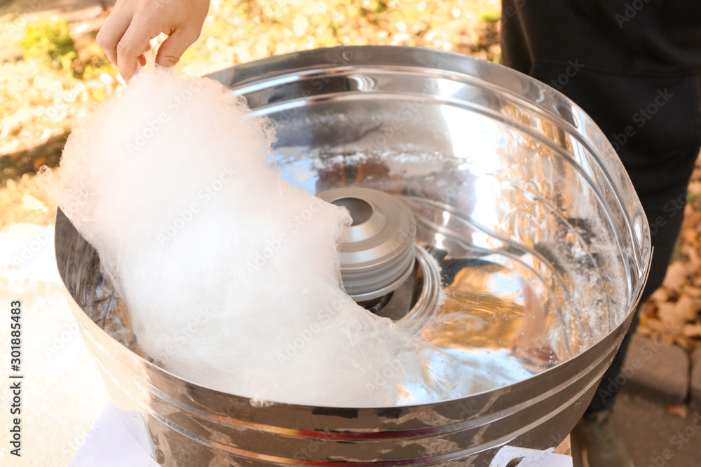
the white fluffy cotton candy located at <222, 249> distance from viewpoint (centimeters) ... 61.4
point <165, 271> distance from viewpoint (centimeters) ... 61.2
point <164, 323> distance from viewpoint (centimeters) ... 61.8
